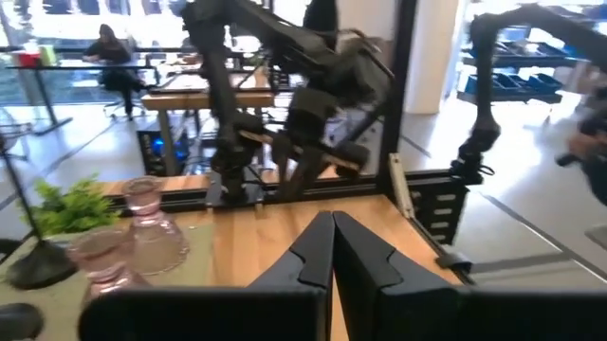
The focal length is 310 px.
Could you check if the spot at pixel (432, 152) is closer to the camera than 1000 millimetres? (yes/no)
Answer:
no
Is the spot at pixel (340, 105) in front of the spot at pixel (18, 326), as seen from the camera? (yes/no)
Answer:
no
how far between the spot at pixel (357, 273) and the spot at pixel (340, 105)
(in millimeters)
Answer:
A straight line from the spot at pixel (357, 273) to the spot at pixel (340, 105) would be 366 millimetres long.
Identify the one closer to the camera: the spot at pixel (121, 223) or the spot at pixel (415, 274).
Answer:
In this photo, of the spot at pixel (121, 223) and the spot at pixel (415, 274), the one closer to the camera is the spot at pixel (415, 274).
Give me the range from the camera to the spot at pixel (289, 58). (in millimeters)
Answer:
The spot at pixel (289, 58) appears at a camera distance of 460 millimetres.
